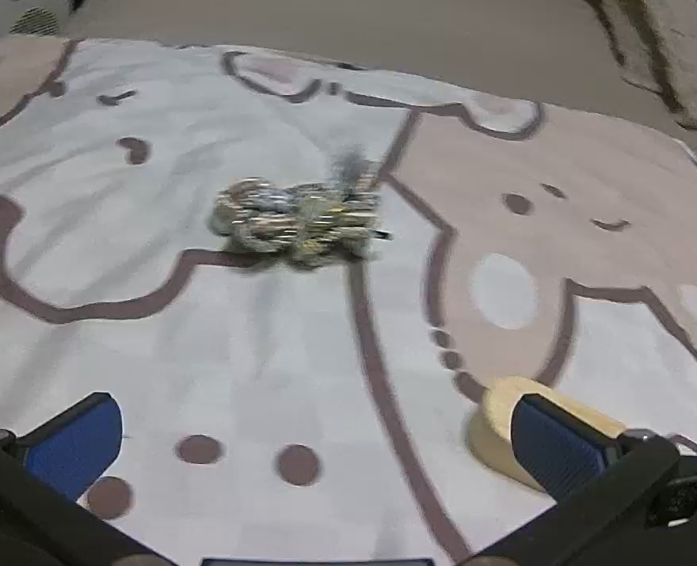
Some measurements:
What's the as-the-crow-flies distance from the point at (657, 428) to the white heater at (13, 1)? 39.7 inches
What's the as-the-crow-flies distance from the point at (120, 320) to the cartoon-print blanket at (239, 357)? 2.5 inches
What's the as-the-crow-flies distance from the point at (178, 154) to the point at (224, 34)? 9.5 inches
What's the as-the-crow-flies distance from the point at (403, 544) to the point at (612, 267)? 10.2 inches
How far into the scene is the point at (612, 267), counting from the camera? 15.3 inches
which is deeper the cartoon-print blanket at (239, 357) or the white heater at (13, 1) the white heater
